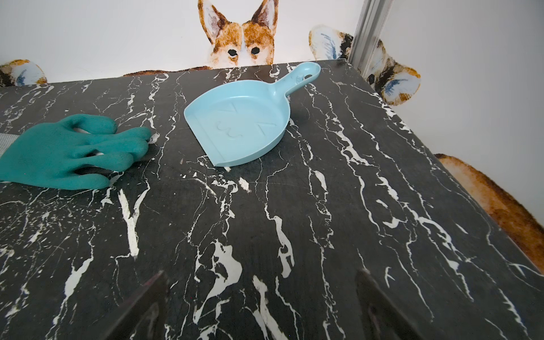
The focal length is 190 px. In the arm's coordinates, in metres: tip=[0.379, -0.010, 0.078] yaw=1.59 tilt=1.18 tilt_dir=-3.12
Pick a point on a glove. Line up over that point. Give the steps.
Glove: at (50, 151)
Spot straight below the gripper: (266, 305)
Offset right in the image ≈ -0.247 m
Offset up in the image ≈ 0.133 m
Image right, in the arm's axes = (cos(yaw), sin(yaw)) = (cos(1.59), sin(1.59)) = (-0.019, 1.000)
Image up, in the arm's axes = (-sin(yaw), cos(yaw)) = (-1.000, -0.019)
Move = offset right * image right + offset up * image up = -0.247 * (-0.019, 1.000) + 0.133 * (-1.000, -0.019) = (-0.128, -0.250) m
Goal = tip + move = (0.379, -0.010) + (-0.128, -0.250) = (0.251, -0.260) m
Distance to move = sqrt((-0.128)^2 + (-0.250)^2) = 0.281 m
Lined up before moving (within 0.02 m)? 0.281 >= 0.02, so no
